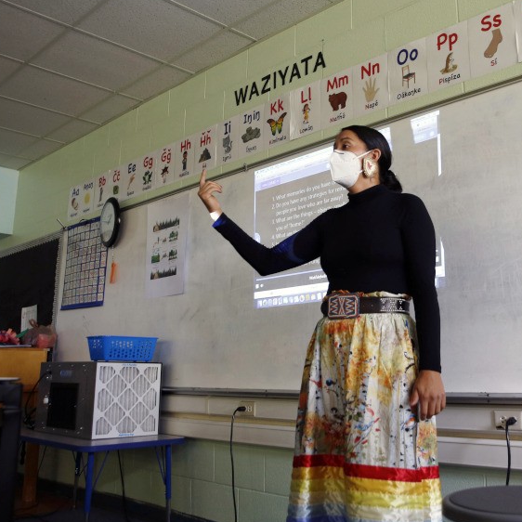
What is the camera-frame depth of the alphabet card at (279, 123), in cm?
323.0
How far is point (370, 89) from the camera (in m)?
2.799
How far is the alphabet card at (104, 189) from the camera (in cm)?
439.8
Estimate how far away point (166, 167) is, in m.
3.891
